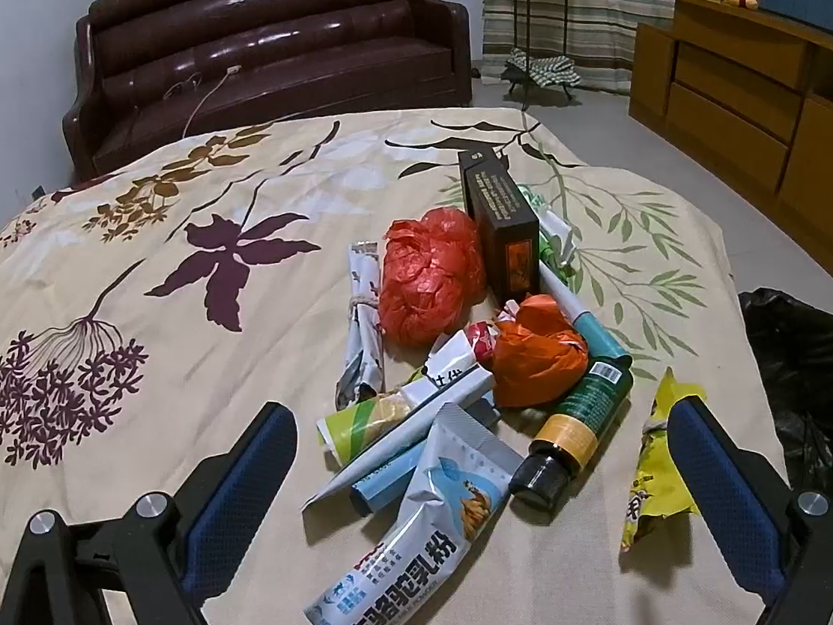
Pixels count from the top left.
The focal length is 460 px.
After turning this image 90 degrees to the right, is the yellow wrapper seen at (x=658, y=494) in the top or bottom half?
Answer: bottom
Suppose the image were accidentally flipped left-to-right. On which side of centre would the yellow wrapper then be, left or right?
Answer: left
